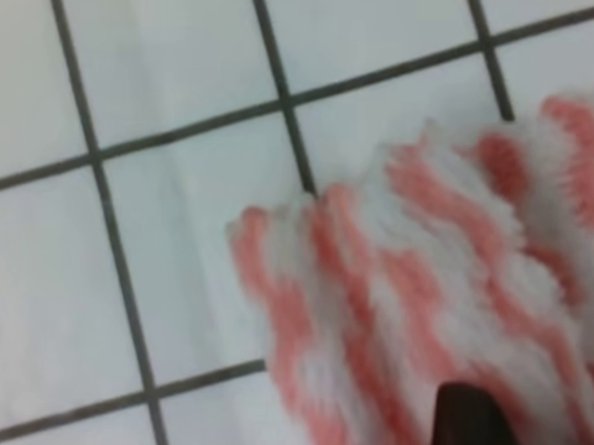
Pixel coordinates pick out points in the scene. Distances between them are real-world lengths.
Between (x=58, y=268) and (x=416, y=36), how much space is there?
8.0 centimetres

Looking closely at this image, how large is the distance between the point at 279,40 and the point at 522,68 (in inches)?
1.76

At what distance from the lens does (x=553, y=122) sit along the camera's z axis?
0.138 meters

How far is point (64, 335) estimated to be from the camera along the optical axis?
0.140 metres

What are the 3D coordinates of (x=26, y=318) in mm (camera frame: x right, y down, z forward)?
(-51, 18, 140)

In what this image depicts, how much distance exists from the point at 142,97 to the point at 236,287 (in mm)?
41

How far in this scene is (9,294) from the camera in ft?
0.462

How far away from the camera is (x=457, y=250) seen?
137 millimetres

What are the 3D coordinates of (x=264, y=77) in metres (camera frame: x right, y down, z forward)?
(-0.006, -0.027, 0.143)

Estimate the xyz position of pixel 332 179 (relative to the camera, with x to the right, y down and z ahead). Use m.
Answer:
(0.007, -0.008, 0.141)

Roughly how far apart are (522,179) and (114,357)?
0.083 m

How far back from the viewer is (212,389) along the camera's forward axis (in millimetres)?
138

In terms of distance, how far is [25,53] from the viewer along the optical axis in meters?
0.145

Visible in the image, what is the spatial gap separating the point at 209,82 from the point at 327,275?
43 millimetres

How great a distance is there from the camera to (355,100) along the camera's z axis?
142mm

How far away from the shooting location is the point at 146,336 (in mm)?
139

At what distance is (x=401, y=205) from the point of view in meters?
0.139
